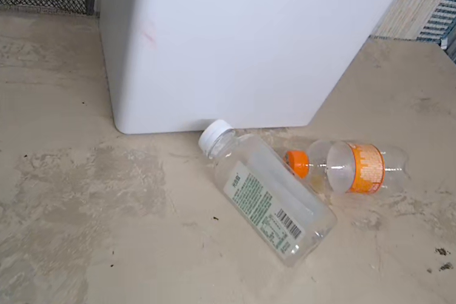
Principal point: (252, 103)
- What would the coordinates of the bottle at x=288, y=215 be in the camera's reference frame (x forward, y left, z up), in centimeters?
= [38.8, -5.4, -10.6]
